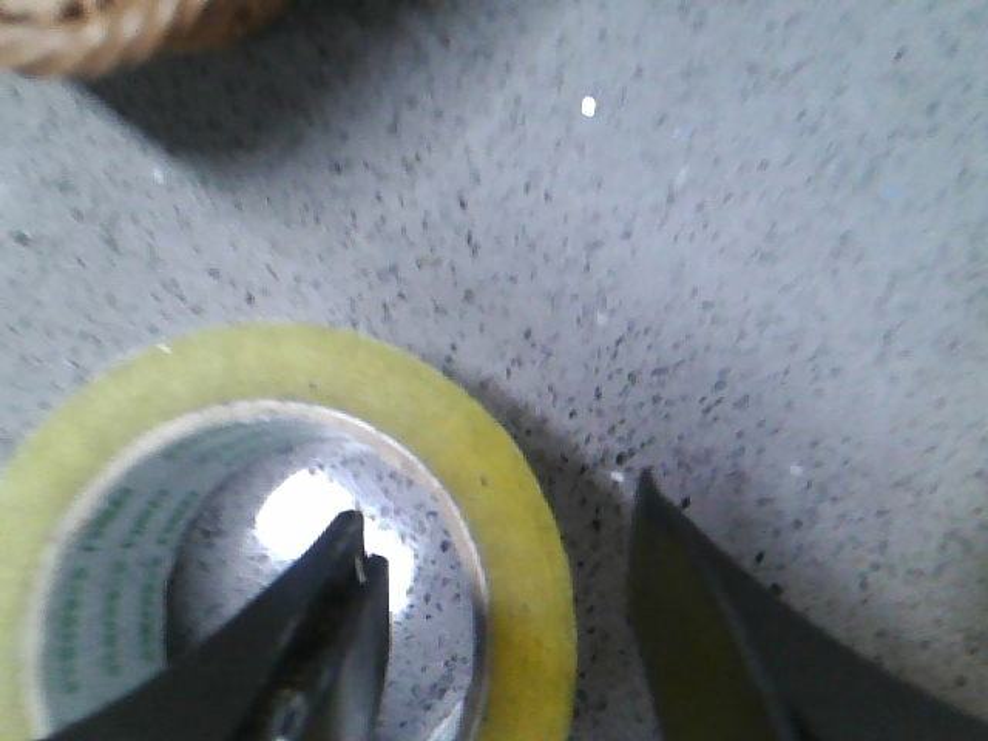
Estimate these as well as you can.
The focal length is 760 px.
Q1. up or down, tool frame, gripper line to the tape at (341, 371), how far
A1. Up: 0.019 meters

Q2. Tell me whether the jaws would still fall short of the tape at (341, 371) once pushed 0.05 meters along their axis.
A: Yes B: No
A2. B

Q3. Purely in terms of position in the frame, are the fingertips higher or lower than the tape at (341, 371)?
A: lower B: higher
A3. A

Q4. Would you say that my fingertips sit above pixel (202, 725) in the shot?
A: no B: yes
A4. B

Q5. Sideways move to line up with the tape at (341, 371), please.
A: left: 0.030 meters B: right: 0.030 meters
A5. A

